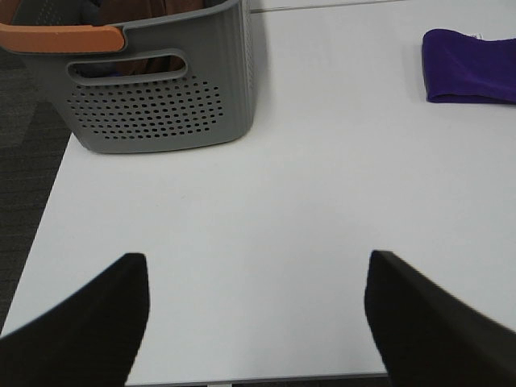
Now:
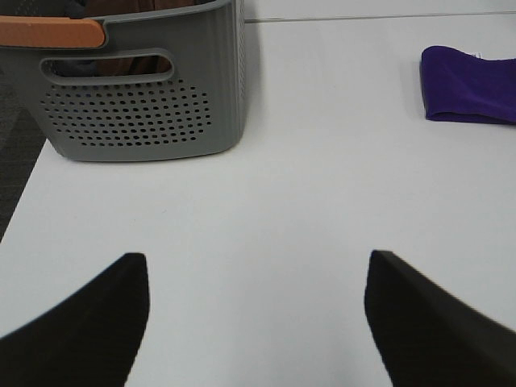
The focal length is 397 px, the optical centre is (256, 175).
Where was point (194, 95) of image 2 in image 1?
[207, 89]
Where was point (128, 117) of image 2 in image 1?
[147, 112]
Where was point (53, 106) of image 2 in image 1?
[78, 104]
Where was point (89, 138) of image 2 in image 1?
[112, 132]
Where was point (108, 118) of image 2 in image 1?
[128, 113]
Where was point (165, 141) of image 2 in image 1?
[181, 132]
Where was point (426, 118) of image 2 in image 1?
[428, 100]
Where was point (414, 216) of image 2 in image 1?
[415, 194]
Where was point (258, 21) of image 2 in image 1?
[264, 10]
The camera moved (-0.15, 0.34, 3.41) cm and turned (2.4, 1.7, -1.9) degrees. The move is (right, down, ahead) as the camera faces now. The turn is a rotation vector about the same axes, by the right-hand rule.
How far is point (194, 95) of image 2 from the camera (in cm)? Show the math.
In image 1: (207, 89)
Lens distortion: small
Without the rotation = (207, 89) rotated by (-2.4, -1.7, 1.9) degrees = (198, 104)
Disparity in y = 104 - 95 = 9 px, too small to triangulate
Depth: about 40.3 cm
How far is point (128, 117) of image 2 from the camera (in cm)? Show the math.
In image 1: (147, 112)
Lens distortion: small
Without the rotation = (147, 112) rotated by (-2.4, -1.7, 1.9) degrees = (137, 125)
Disparity in x = 137 - 128 = 9 px, too small to triangulate
Depth: about 41.4 cm
